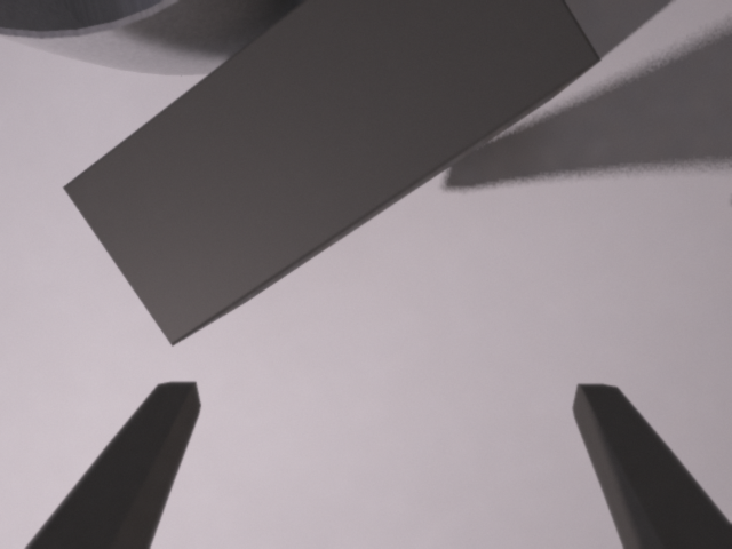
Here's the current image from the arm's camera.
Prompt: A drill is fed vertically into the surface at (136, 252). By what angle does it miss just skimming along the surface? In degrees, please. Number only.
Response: 90

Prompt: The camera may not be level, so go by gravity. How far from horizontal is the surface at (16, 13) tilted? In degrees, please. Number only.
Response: 85

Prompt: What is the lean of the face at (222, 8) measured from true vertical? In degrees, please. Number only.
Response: 1

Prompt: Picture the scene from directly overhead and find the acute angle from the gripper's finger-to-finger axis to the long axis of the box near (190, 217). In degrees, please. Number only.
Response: 33

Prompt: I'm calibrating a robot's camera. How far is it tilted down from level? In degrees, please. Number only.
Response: 79

